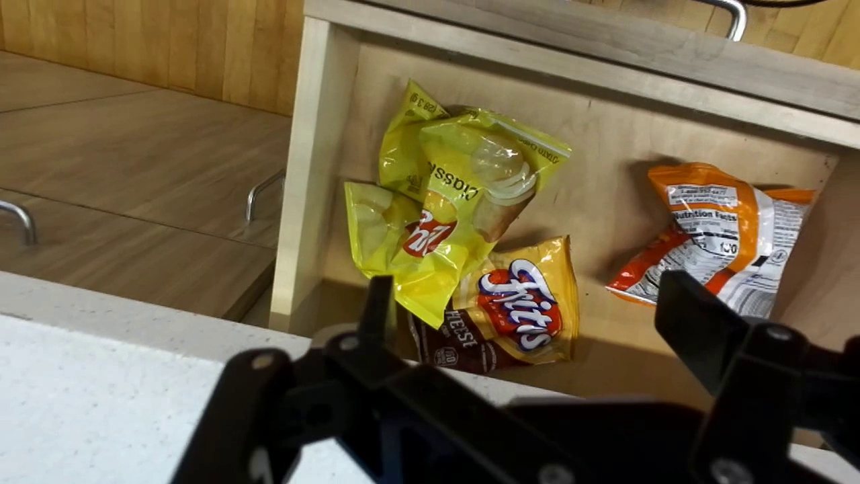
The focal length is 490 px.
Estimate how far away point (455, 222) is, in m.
0.326
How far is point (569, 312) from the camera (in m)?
0.367
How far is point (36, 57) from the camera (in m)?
1.039
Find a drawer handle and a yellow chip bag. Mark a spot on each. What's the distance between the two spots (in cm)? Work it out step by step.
Drawer handle: pixel (7, 206), depth ≈ 35.2 cm
Yellow chip bag: pixel (470, 162), depth ≈ 31.6 cm
Offset in the image plane ≈ 33.1 cm
Depth offset = 35.2 - 31.6 = 3.6 cm
Total distance = √(offset in the image plane² + depth offset²) = √(33.1² + 3.6²) = 33.3 cm
